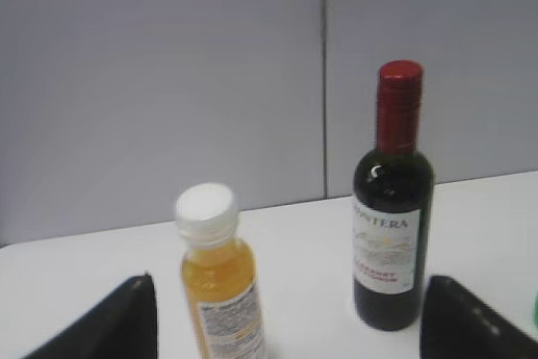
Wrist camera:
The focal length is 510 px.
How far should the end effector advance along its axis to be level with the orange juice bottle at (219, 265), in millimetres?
166 millimetres
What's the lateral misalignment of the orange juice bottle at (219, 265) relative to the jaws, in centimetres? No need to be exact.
4 centimetres to the left
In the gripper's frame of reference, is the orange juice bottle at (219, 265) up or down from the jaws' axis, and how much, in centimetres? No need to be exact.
8 centimetres down
